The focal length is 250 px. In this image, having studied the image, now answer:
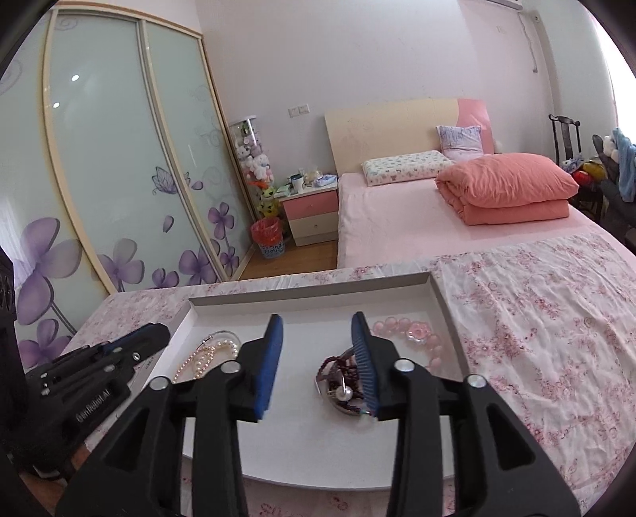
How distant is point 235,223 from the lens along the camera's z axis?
6.525 ft

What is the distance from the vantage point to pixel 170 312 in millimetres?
364

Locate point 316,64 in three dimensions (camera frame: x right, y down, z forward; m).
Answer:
(-0.011, -1.631, 1.591)

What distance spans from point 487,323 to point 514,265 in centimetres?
12.3

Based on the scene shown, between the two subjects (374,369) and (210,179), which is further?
(210,179)

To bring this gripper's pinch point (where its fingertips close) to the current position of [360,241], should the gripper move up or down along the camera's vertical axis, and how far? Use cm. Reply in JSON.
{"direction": "up", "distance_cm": 11.0}

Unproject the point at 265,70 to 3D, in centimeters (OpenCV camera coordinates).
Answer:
(-45.4, -163.3, 163.7)

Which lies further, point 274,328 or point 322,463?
point 322,463

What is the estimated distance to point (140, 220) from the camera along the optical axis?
1.037 metres

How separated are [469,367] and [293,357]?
168 mm

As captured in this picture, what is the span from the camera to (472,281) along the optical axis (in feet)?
0.860

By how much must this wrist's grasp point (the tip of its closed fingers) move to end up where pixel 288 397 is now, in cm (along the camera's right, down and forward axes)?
(-2.7, 9.1, 6.9)

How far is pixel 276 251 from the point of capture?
6.645 feet

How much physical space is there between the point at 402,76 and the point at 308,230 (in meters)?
1.592

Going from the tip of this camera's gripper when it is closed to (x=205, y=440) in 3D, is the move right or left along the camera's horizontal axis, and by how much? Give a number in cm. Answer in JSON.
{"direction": "left", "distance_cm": 3.0}

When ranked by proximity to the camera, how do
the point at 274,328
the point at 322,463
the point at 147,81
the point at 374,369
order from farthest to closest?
the point at 147,81 → the point at 322,463 → the point at 274,328 → the point at 374,369

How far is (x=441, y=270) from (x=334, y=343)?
0.566ft

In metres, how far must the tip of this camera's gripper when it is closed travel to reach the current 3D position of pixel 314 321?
0.150

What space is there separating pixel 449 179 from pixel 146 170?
1.662m

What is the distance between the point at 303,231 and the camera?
203.1cm

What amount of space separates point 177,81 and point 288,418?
2052 mm

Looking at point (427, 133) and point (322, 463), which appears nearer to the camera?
point (322, 463)

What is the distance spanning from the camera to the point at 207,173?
1650 mm

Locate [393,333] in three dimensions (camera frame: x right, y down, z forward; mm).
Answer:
(76, 74, 228)

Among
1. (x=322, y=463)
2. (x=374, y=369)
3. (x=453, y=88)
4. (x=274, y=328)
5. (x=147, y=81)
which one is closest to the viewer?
(x=374, y=369)

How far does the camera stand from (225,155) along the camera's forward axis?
6.288 feet

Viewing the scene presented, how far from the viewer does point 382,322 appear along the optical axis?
9.41 inches
